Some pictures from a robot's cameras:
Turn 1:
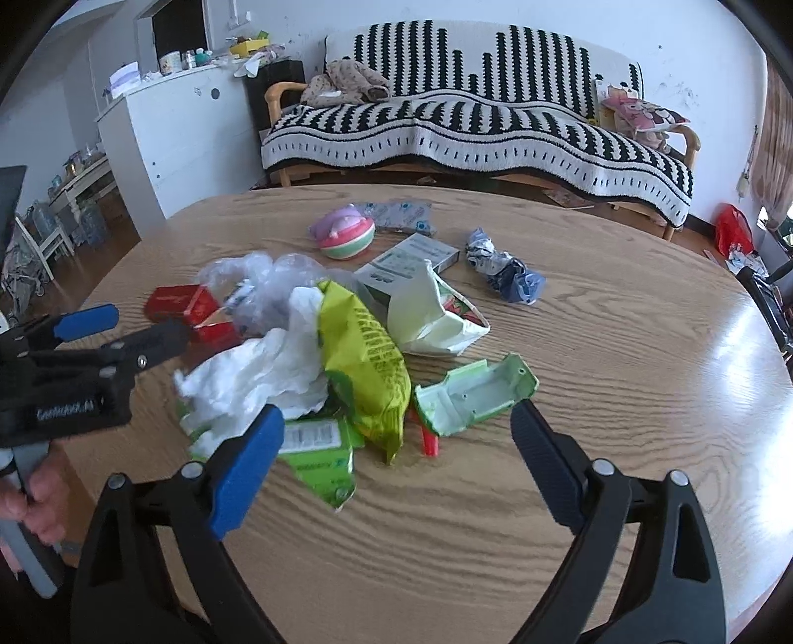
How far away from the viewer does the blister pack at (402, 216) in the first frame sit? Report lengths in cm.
32 centimeters.

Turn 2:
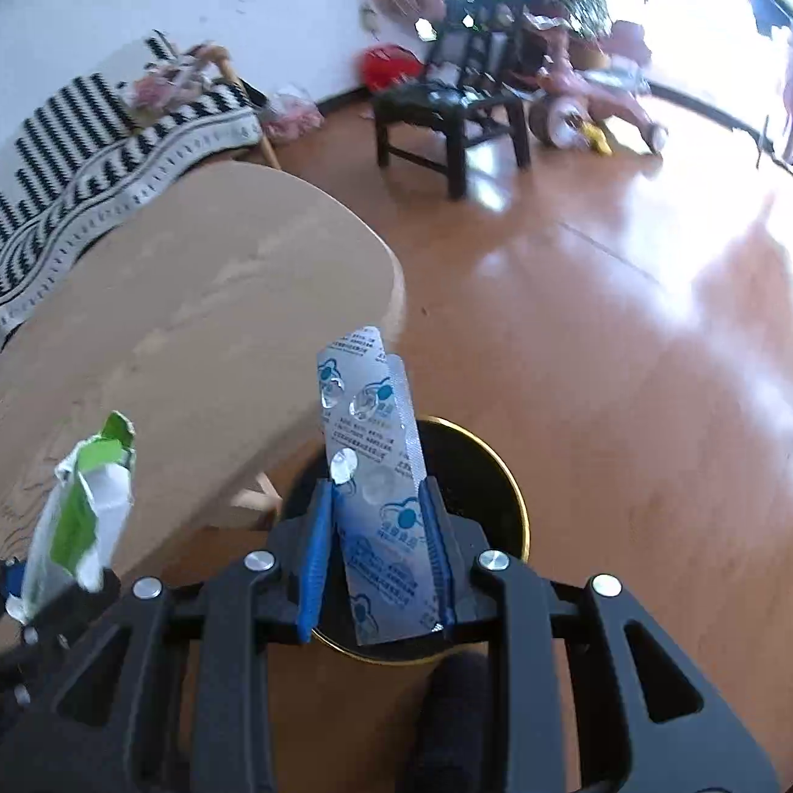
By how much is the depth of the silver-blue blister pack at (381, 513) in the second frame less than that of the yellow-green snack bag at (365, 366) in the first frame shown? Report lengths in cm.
4 centimeters.

